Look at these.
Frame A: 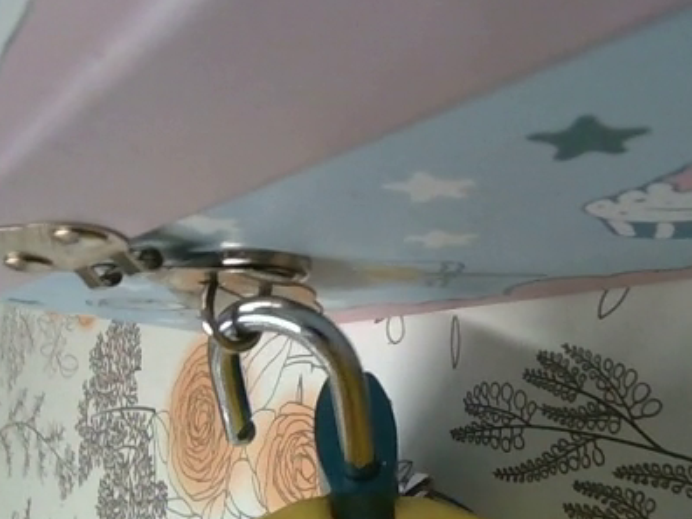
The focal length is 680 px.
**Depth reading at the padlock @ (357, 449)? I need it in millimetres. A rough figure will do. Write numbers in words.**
Eighty-nine millimetres

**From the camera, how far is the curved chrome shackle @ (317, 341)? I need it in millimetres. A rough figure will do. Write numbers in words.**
Eighty-three millimetres

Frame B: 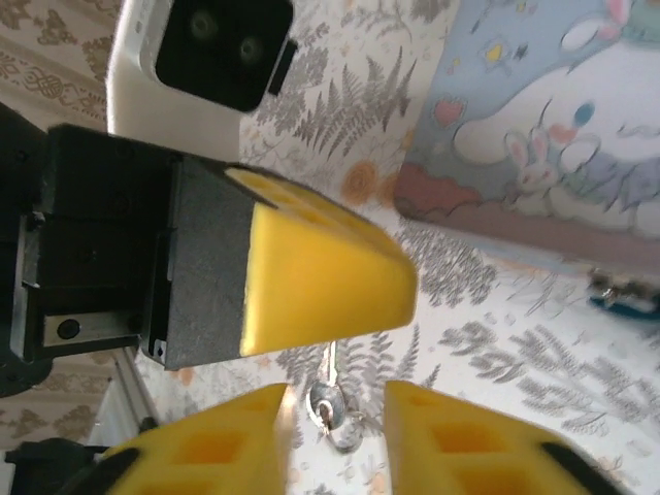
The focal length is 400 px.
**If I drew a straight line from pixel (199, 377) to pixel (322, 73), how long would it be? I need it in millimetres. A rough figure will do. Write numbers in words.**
Three hundred forty-nine millimetres

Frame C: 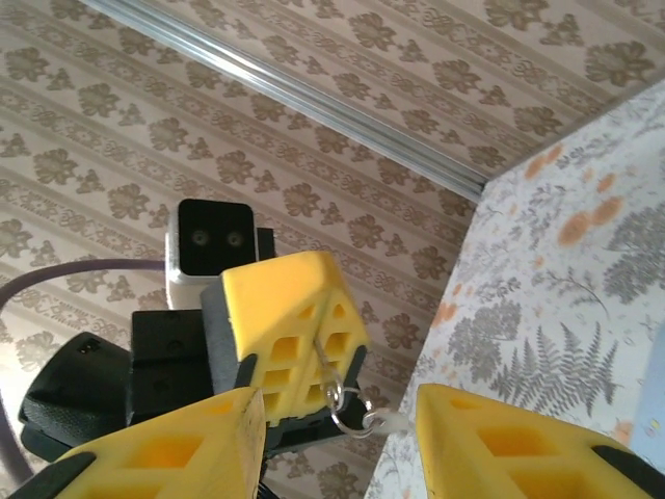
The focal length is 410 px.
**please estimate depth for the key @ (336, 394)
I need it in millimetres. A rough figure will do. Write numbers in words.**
One hundred forty-six millimetres

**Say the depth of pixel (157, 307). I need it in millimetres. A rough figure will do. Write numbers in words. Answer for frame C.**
Six hundred ninety millimetres

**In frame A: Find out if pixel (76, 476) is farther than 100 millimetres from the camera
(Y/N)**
Y

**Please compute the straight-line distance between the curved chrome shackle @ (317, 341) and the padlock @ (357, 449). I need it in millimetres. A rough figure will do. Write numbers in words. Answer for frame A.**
Seventeen millimetres

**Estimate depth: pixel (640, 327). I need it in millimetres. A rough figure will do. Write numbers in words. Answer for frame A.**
Eighty-seven millimetres

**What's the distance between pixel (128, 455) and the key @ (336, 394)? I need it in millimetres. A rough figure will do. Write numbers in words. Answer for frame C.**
Ninety-one millimetres

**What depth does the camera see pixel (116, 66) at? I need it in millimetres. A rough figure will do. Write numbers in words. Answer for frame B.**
One hundred twenty-five millimetres

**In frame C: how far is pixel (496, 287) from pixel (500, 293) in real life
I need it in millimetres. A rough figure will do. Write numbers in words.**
Nineteen millimetres

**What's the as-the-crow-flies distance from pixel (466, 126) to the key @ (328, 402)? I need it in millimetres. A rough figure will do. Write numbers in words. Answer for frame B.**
Two hundred six millimetres

